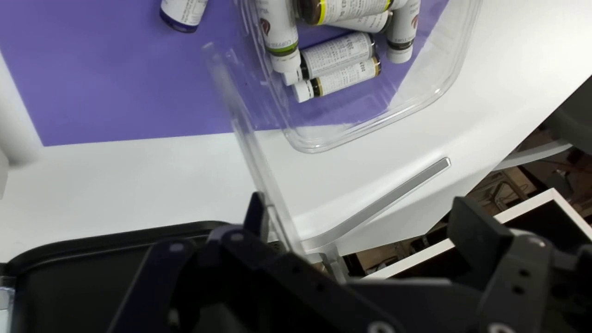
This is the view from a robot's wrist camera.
<question>Which has the larger distance to the camera, the lid at (247, 139) or point (286, 18)?</question>
<answer>The lid at (247, 139) is the more distant one.</answer>
<question>Which has the larger distance to the camera, point (30, 282) or point (353, 30)?</question>
<answer>Point (30, 282) is the more distant one.</answer>
<question>Which has the larger distance to the camera, point (123, 229) or point (556, 209)?</question>
<answer>Point (556, 209) is the more distant one.</answer>
